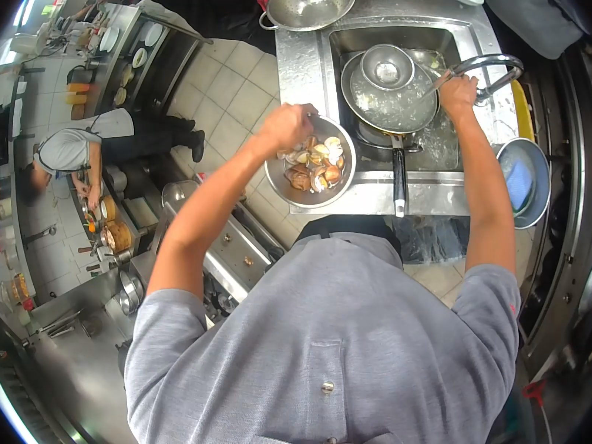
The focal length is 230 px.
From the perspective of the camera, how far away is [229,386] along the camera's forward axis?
169 millimetres

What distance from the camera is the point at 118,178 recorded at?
4.767 ft

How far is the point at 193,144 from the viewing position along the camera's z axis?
1722mm

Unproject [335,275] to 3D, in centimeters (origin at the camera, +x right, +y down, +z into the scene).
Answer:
(6.6, 9.1, 37.6)

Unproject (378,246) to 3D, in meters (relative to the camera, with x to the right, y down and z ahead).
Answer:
(0.211, 0.064, 0.556)

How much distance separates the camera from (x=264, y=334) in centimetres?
23.9

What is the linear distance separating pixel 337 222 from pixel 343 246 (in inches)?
28.28

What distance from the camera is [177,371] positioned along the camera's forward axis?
0.548 ft

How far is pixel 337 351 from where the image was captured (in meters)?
0.21

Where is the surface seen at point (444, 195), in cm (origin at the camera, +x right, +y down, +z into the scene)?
(36.4, -6.4, 47.0)

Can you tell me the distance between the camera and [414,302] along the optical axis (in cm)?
29.4

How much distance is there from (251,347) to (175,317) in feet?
0.31

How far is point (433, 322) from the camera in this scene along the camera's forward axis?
0.23 meters

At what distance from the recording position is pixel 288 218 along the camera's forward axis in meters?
1.63

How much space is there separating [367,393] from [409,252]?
833 mm

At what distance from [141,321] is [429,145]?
0.79m

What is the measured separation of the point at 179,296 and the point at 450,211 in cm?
58.7
